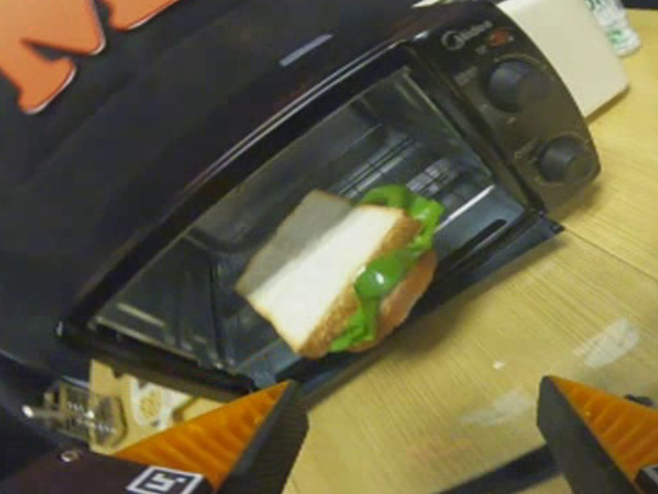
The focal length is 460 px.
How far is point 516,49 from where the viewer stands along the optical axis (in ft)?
0.670

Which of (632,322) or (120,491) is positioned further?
(632,322)

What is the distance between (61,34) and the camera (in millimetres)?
572

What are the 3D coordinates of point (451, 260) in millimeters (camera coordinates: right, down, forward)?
(82, 11, 300)

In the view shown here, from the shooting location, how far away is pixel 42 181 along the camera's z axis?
0.711 meters

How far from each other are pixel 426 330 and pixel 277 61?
57.3 cm

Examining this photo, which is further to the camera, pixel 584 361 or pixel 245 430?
pixel 584 361

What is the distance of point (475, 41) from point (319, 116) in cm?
9.0

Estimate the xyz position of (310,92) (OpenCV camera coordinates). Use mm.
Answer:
(-11, -84, 207)

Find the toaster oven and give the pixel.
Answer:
(351,203)

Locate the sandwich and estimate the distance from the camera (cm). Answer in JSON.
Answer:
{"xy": [349, 276], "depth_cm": 25.1}

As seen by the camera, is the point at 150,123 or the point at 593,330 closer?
the point at 593,330

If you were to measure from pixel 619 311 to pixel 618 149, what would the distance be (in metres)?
0.162

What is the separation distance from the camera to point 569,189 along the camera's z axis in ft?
0.867

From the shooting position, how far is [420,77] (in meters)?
0.213

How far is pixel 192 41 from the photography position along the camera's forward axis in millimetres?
637

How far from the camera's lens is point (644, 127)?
0.289 m

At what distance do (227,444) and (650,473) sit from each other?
4.03 inches

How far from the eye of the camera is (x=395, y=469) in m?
0.256
